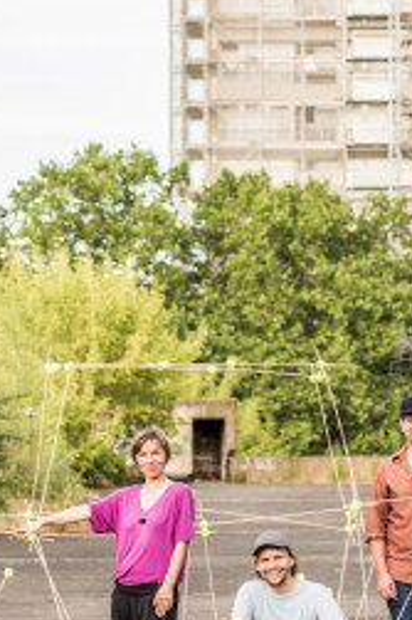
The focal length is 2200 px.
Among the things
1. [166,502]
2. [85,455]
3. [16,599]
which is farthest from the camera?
[85,455]

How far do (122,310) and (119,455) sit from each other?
15.8ft

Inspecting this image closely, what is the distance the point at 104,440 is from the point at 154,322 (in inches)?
289

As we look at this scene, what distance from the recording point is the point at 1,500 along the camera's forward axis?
3782 cm

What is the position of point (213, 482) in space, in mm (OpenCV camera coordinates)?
(253, 5893, 74973)

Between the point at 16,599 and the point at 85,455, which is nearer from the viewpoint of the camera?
the point at 16,599

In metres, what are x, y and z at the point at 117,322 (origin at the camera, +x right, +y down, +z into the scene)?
(-2.35, 0.33, 58.29)

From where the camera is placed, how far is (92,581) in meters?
25.2

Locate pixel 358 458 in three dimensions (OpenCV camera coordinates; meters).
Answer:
(5.44, 5.27, 78.08)

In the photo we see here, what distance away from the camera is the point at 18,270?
198ft

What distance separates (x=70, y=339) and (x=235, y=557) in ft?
91.9

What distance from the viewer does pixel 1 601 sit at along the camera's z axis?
2183 centimetres

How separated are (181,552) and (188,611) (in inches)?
386

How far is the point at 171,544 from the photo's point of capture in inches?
447

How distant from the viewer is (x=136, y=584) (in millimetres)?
11350

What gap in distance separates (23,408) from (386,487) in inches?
1147

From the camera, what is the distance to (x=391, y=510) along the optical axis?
11523 mm

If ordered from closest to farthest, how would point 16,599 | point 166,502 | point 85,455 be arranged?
point 166,502 < point 16,599 < point 85,455

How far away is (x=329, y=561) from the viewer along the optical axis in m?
28.8

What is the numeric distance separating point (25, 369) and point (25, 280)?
16.4 meters

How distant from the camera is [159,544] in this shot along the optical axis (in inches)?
445

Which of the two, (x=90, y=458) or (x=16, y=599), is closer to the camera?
(x=16, y=599)
